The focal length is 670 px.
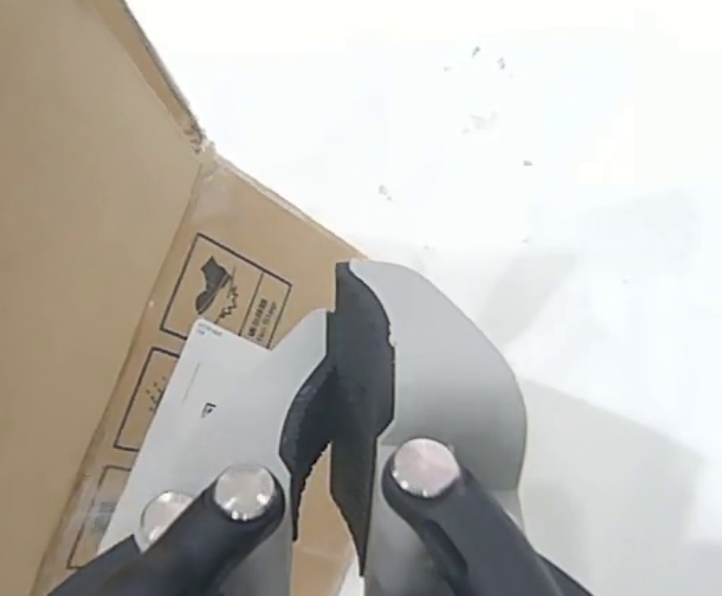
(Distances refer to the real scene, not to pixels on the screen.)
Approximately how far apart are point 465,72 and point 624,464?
0.731 ft

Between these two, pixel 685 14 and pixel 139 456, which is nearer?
pixel 139 456

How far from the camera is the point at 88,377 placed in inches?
6.74

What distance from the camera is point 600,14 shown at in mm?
333

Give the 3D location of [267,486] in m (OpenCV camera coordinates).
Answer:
(-0.013, 0.025, 0.086)

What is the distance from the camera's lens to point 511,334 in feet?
1.00

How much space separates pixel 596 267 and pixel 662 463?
87 mm

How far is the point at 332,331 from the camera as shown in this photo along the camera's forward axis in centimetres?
12.0

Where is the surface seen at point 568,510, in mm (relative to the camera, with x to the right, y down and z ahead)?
(81, 86, 267)

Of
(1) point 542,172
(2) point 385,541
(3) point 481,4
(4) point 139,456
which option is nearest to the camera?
(2) point 385,541

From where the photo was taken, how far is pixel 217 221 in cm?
20.8

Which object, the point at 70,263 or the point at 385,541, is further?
the point at 70,263

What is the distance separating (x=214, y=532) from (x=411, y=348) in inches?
1.51

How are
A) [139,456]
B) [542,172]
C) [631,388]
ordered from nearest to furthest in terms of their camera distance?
[139,456] < [631,388] < [542,172]

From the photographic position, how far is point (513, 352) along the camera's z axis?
302mm

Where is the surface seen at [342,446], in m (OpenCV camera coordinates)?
(-0.004, 0.026, 0.116)

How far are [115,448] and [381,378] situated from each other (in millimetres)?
113

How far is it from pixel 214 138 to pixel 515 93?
0.23 m

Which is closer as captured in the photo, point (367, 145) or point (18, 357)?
point (18, 357)

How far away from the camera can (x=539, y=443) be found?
28.2 cm

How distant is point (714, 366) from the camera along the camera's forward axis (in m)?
0.25

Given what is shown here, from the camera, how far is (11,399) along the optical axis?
0.15 metres

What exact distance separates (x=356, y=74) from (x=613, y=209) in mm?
196
